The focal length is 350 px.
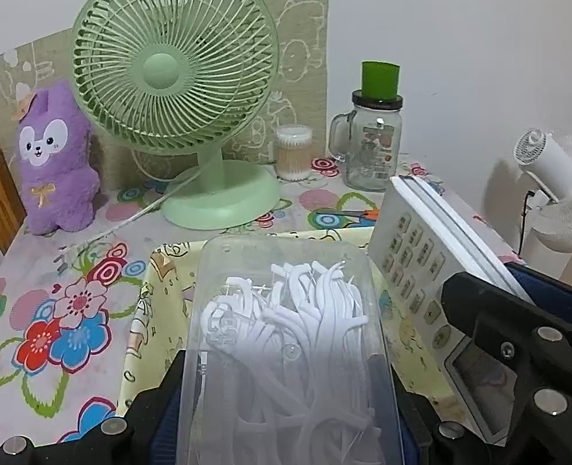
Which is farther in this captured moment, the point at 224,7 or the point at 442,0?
the point at 442,0

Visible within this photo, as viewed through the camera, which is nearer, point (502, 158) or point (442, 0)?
point (442, 0)

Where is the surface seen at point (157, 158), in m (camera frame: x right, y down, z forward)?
(-0.210, -0.124, 0.547)

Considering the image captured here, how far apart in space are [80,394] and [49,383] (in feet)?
0.135

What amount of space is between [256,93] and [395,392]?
315mm

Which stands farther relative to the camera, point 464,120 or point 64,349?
point 464,120

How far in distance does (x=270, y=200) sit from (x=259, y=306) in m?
0.376

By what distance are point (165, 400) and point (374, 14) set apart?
0.612 m

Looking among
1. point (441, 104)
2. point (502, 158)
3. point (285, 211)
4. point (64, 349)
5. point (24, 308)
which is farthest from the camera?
point (502, 158)

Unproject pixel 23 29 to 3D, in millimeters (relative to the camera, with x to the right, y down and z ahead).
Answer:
(-387, -321, 356)

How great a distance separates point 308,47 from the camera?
0.511m

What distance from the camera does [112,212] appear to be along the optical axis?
48.5 cm

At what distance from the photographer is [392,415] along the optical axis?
0.082 meters

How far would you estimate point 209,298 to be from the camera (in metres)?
0.110

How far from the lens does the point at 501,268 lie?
0.358 feet

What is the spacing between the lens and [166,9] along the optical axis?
0.256 metres

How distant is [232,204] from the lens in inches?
17.84

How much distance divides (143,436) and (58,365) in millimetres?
282

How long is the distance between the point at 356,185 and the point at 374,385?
1.459ft

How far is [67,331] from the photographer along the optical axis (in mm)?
303

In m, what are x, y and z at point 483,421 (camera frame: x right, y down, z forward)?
(0.072, 0.066, 0.099)

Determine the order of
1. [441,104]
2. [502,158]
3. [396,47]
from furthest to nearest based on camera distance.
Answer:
[502,158] → [441,104] → [396,47]

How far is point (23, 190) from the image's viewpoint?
410mm
